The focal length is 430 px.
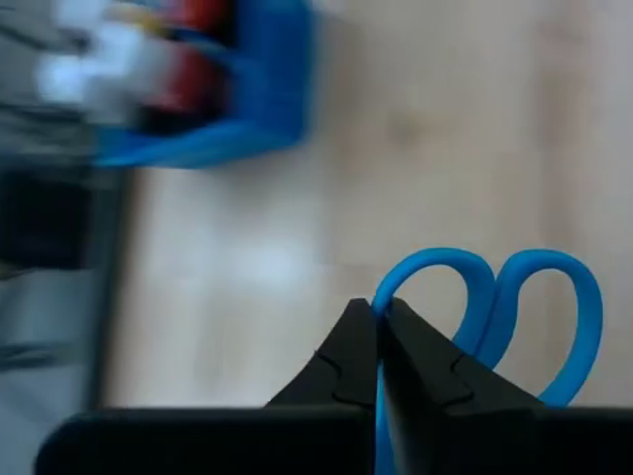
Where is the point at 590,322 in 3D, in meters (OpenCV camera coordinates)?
(0.067, 0.021, 0.101)

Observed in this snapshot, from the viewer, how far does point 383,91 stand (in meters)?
0.219

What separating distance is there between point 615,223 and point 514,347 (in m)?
0.057

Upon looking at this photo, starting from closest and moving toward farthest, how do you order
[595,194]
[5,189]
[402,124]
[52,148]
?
[595,194]
[402,124]
[5,189]
[52,148]

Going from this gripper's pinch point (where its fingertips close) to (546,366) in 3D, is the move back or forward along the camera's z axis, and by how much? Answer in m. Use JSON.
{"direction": "forward", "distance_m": 0.041}

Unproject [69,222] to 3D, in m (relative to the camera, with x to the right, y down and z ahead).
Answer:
(-1.320, -0.081, 2.340)

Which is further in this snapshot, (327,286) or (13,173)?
(13,173)

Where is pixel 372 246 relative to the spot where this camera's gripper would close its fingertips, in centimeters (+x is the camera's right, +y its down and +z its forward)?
(1.2, -1.6, 10.0)

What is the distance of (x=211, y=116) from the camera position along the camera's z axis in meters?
0.238

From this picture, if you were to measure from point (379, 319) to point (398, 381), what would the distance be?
1.7cm

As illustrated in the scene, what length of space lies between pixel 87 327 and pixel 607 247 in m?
0.382

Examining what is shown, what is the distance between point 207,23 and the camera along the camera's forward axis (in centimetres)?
22.2

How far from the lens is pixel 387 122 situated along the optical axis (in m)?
0.214

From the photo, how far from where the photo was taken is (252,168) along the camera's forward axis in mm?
279

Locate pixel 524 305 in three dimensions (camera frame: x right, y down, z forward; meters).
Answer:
(0.079, 0.026, 0.158)

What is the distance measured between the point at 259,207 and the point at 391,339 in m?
0.196

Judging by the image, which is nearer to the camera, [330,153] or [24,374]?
[330,153]

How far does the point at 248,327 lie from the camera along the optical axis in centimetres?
25.8

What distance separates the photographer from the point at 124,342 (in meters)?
0.352

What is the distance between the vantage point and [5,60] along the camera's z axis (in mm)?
2545

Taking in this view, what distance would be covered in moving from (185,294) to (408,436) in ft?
0.847

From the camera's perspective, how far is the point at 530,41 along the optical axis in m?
0.172

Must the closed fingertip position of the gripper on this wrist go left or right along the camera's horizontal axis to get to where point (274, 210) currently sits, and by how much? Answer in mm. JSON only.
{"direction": "left", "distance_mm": 40}

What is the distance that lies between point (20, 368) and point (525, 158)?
10.089ft

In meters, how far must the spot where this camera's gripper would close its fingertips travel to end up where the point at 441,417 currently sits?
0.051

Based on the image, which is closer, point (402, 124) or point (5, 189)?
point (402, 124)

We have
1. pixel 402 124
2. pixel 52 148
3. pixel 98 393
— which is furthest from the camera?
pixel 52 148
